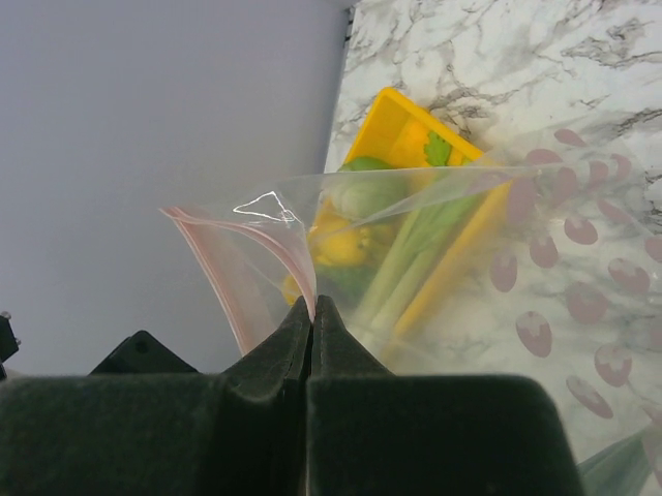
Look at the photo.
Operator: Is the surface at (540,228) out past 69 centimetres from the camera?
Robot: No
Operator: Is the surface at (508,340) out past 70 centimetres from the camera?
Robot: No
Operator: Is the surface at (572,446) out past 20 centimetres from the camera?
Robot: Yes
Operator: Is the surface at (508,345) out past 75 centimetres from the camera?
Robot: No
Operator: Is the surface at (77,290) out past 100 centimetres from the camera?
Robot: No
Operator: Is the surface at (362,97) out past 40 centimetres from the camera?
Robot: Yes
